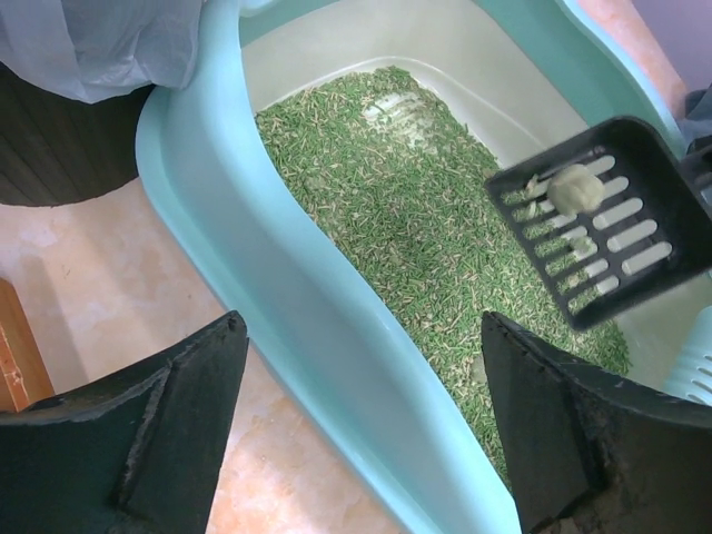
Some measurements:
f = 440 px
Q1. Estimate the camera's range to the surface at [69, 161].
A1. 246 millimetres.

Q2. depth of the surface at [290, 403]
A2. 313 millimetres.

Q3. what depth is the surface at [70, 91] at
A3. 148 millimetres.

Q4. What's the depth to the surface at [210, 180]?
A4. 198 millimetres.

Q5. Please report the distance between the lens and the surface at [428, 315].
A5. 344 millimetres.

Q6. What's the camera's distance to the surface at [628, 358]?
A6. 423 millimetres.

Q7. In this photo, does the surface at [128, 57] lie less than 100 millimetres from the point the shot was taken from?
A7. No.

